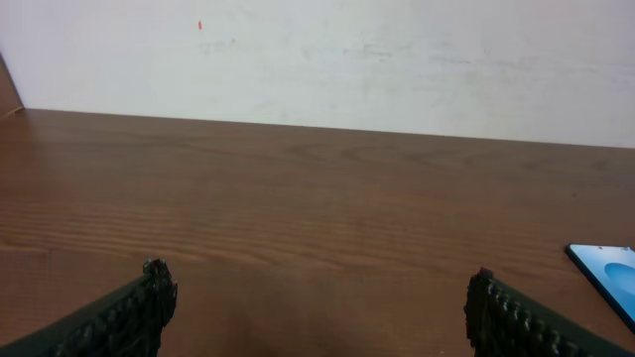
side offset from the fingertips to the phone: 307 millimetres right
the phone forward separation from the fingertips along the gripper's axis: 197 millimetres
